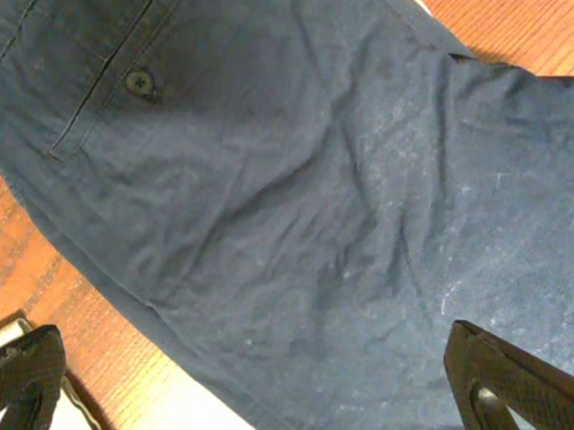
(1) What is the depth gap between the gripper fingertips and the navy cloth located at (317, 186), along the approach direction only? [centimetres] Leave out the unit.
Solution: 16.2
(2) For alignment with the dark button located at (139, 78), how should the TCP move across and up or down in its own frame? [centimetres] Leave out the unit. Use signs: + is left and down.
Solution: 6.9, -4.8
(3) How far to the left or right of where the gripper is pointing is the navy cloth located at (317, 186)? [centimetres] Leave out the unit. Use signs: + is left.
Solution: -4.1
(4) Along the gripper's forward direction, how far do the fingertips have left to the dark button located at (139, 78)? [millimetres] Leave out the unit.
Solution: 177
